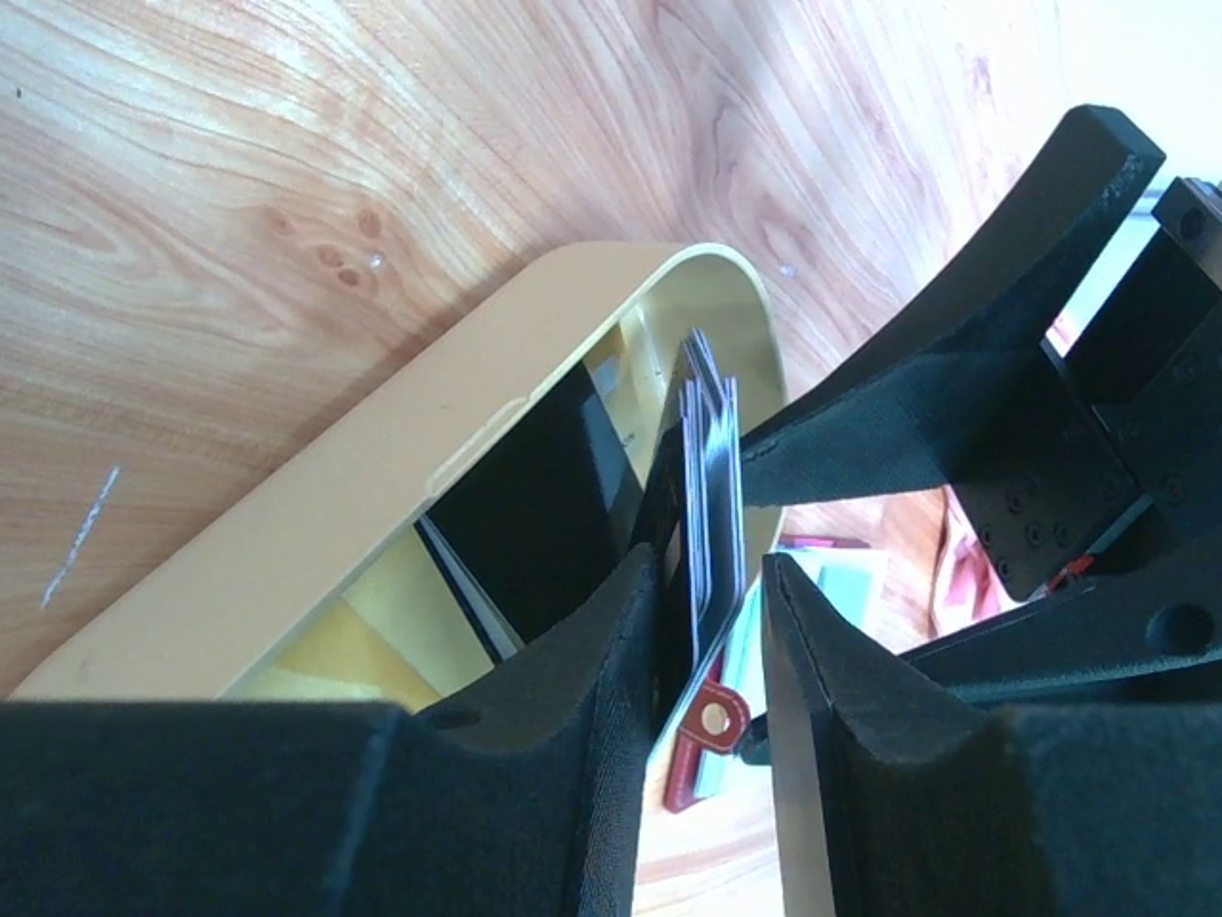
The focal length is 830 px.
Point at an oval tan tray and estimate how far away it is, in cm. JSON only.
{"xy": [606, 300], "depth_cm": 16.2}
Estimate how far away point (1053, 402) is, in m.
0.187
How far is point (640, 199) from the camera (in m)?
0.228
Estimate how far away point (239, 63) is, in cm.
13.3
